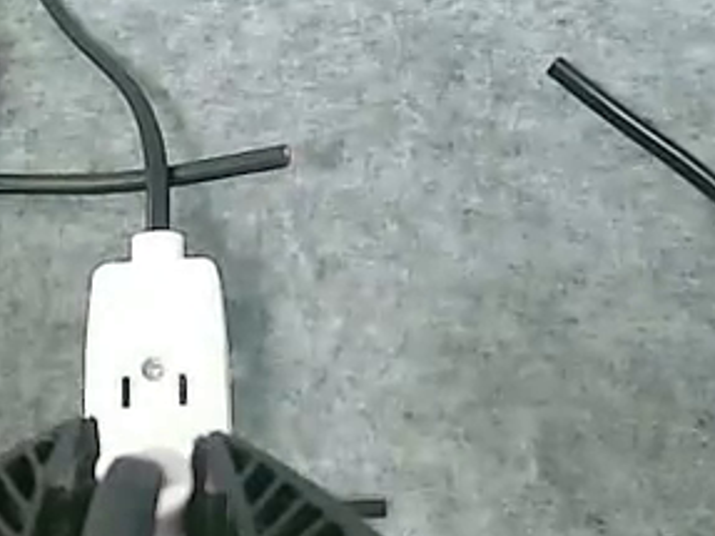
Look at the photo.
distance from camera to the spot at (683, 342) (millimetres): 249
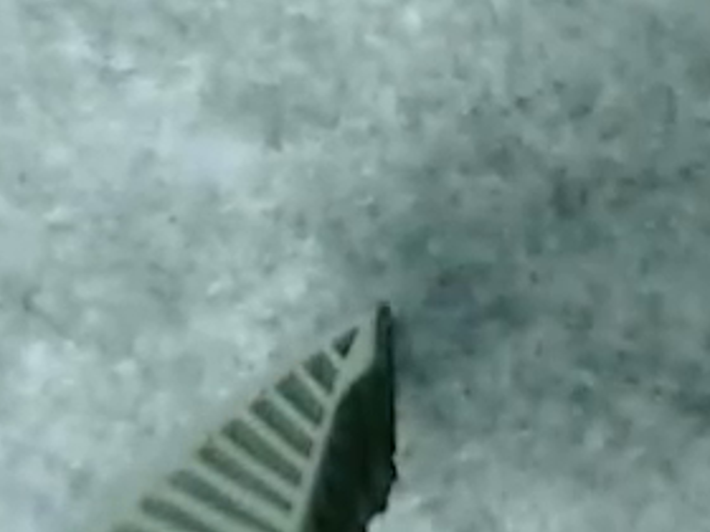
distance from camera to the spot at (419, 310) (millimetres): 118
